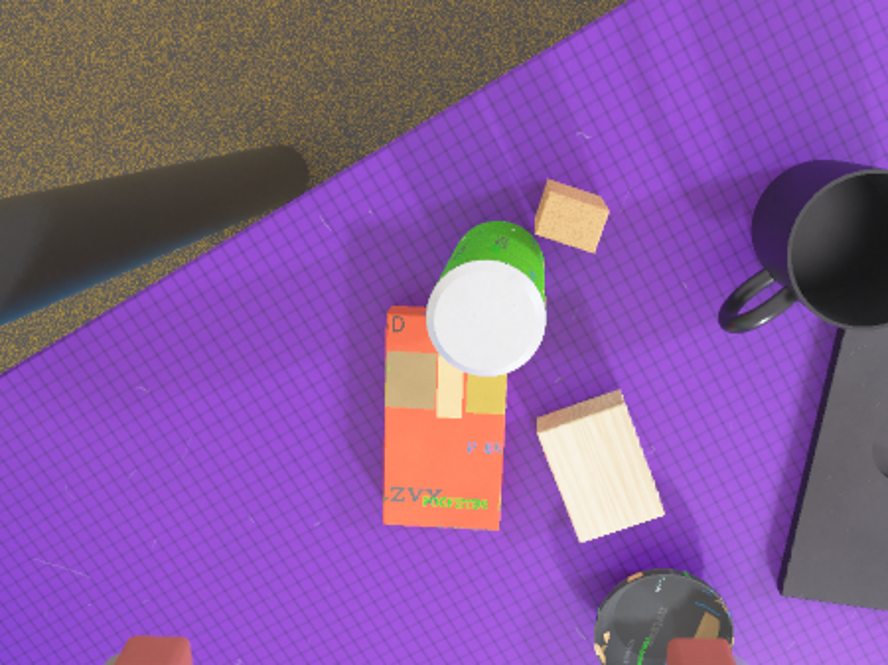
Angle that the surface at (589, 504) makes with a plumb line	90°
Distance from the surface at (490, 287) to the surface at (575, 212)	82 mm
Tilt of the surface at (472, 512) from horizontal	0°
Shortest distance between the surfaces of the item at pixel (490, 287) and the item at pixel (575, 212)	9 mm
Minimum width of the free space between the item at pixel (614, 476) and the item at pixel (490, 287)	69 mm
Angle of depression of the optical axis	74°
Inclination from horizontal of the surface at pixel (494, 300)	0°
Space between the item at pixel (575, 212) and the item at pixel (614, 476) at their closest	95 mm
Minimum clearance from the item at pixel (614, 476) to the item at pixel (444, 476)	19 mm
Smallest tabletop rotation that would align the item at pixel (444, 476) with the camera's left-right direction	88°
